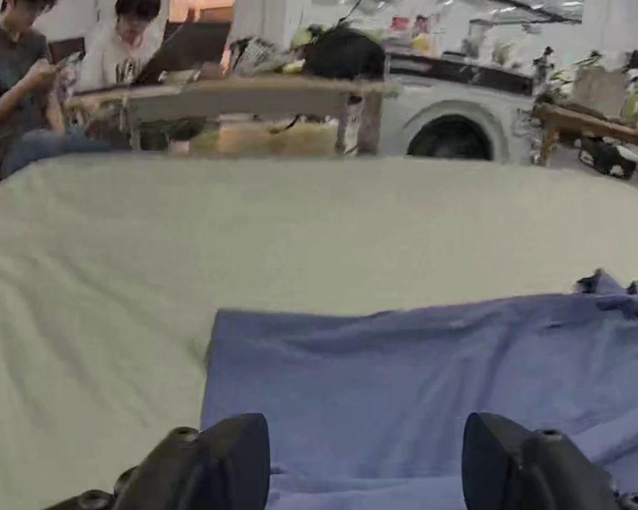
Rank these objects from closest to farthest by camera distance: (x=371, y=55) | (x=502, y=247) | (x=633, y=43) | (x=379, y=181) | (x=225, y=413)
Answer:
(x=225, y=413) < (x=502, y=247) < (x=379, y=181) < (x=371, y=55) < (x=633, y=43)

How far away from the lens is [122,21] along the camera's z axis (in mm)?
1260

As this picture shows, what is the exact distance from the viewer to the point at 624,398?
24.0 cm

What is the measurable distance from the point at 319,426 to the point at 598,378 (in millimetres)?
272

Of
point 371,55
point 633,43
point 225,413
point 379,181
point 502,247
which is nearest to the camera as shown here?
point 225,413

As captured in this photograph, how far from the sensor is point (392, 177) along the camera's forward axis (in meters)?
0.769

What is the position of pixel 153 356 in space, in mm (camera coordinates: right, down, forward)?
(-155, 93, 305)

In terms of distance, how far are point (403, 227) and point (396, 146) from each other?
77.8 cm

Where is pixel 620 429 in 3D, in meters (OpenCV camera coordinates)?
(0.247, 0.149, 0.203)

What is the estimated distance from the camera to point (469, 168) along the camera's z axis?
88.1 centimetres

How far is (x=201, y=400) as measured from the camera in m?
0.270

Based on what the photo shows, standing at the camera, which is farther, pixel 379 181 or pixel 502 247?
pixel 379 181

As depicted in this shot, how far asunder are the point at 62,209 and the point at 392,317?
0.614 meters

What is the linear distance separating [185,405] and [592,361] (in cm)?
38.5

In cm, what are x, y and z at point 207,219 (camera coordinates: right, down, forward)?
(-17.6, -5.6, 54.9)

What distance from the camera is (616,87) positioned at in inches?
40.54

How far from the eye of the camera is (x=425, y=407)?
10.15 inches

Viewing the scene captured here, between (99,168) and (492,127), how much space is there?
1277mm

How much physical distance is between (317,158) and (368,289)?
54.2cm

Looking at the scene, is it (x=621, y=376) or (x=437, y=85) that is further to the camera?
(x=437, y=85)

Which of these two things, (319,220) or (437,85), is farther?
(437,85)

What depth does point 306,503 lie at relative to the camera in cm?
19.9

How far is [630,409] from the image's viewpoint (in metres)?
0.229
